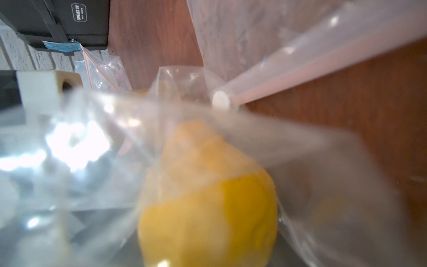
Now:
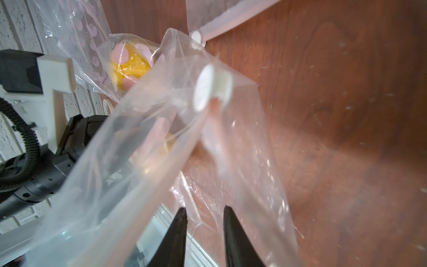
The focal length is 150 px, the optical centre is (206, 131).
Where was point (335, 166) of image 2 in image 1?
out of view
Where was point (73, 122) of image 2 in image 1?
moved
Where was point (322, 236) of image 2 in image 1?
out of view
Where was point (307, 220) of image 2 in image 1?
out of view
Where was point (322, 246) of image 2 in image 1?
out of view
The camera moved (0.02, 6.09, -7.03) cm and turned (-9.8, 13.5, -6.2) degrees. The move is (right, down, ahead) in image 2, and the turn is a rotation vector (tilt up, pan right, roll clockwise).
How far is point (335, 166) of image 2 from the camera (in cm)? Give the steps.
Same point in image 1: out of view, so can't triangulate
Depth ≈ 10.8 cm
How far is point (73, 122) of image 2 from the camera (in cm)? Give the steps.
Same point in image 1: it moved, so can't triangulate
Depth ≈ 18.7 cm
